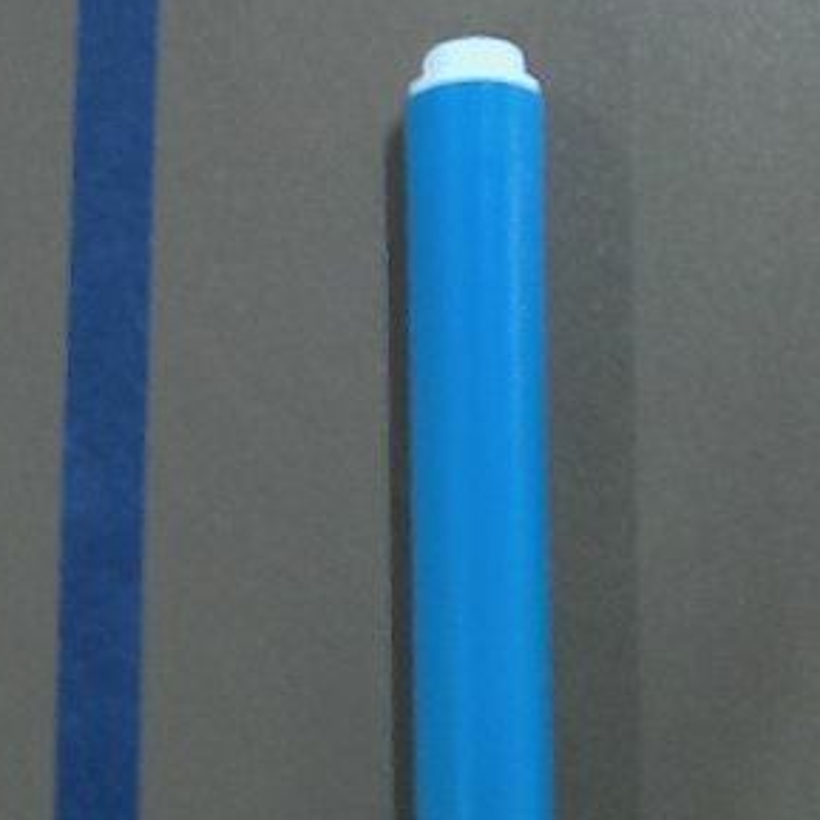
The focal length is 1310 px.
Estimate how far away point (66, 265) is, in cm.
16.0
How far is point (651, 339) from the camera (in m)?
0.158
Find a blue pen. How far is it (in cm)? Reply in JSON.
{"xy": [483, 560], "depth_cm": 14.3}
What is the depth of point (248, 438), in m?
0.158
